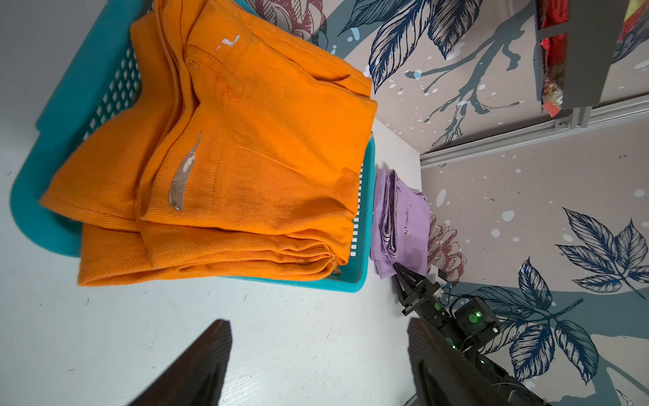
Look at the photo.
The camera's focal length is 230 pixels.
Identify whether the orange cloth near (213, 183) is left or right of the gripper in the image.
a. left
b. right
a
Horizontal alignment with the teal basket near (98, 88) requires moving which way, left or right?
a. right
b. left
b
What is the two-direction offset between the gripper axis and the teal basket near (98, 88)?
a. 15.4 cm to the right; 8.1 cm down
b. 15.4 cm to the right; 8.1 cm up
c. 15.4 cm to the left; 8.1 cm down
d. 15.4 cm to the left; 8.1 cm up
d
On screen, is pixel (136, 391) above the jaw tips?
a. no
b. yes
a
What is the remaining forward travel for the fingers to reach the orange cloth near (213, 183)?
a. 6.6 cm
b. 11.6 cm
b
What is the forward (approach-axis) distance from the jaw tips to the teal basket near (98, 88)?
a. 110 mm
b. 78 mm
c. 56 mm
a
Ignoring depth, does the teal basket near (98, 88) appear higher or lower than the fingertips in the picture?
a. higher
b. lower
a
